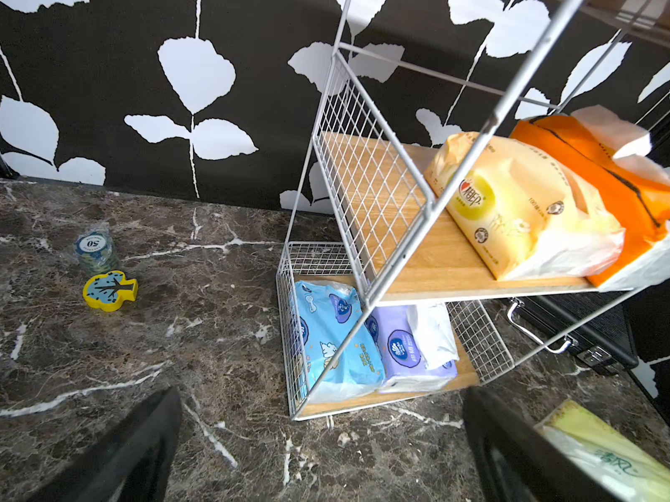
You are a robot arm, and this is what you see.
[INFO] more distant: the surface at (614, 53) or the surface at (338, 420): The surface at (614, 53)
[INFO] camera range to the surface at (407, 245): 5.5in
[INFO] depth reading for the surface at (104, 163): 18.1in
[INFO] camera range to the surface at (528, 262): 7.8in
